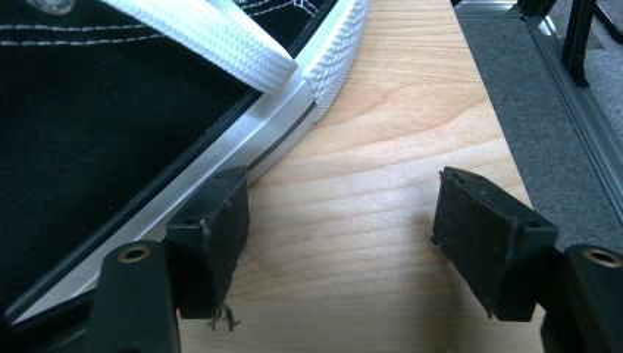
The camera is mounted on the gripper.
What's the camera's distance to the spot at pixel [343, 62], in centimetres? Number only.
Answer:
12
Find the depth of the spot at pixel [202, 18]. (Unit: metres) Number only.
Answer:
0.07
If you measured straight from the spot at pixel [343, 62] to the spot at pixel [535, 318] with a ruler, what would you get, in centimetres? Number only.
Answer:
10
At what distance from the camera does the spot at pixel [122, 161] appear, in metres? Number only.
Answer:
0.08
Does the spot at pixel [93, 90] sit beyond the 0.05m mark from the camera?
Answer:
yes
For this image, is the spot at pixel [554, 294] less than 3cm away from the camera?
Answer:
no
